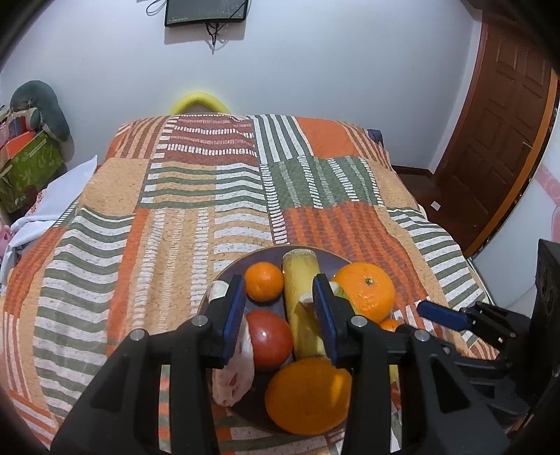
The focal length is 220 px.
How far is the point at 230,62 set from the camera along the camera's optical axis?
2.793 ft

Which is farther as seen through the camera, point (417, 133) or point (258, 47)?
point (417, 133)

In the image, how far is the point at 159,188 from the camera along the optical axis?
0.285 m

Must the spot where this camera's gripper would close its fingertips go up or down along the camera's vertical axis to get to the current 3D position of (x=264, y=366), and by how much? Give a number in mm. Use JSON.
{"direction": "down", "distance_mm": 70}

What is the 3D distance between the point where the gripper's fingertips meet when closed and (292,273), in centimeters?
6.4

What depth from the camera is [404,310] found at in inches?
8.17

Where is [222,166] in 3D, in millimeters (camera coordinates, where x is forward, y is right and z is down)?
(345, -100, -101)

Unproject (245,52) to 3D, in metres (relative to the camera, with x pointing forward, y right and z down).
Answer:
(0.830, -0.182, -0.888)

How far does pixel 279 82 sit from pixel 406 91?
0.937 m

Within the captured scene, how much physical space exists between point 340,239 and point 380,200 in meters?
0.147

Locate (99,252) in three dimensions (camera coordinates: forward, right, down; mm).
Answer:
(194, -224, 33)

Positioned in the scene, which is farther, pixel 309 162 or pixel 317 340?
pixel 309 162

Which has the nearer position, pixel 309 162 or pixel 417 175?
pixel 309 162

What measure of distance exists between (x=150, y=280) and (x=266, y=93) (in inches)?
45.65

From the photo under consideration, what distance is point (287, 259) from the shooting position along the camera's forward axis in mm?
205

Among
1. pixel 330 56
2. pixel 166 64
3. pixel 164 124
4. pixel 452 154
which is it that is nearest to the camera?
pixel 164 124

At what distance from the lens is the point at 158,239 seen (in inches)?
9.13

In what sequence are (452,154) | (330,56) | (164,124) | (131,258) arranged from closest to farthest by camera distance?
(131,258) < (164,124) < (330,56) < (452,154)

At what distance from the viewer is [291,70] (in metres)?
0.958

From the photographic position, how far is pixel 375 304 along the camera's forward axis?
0.536ft

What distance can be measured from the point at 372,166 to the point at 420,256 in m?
0.214

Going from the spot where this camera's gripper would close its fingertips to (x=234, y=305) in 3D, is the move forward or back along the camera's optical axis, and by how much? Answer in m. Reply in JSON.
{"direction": "back", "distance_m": 0.039}

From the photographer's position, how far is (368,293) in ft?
0.548

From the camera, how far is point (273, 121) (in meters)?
0.471

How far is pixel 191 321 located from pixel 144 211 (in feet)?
0.800

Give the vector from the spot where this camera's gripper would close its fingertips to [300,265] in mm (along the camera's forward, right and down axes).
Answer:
(67, 18, 2)

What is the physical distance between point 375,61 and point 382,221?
4.159 feet
